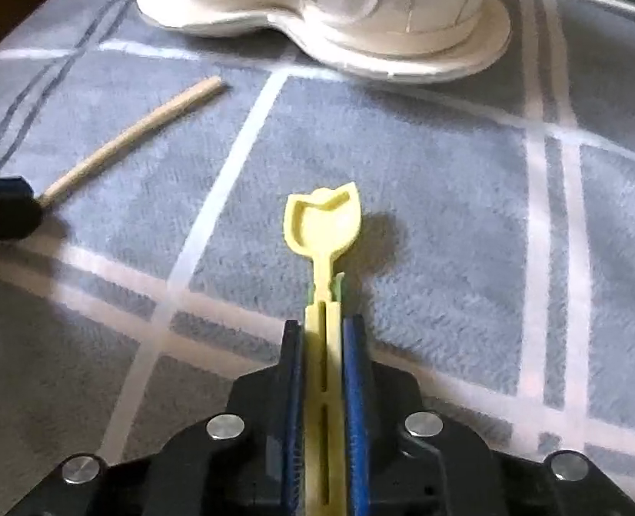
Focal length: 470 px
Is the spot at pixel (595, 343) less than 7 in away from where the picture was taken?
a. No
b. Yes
b.
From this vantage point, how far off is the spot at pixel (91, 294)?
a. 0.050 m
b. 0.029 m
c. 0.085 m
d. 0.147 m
d.
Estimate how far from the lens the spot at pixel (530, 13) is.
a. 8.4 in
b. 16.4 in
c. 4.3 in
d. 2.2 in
a.
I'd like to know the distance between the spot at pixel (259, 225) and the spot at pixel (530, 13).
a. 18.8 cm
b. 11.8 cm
a.
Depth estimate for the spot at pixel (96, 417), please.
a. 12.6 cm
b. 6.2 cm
a.
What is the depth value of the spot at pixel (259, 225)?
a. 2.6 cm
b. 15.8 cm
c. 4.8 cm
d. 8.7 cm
b.
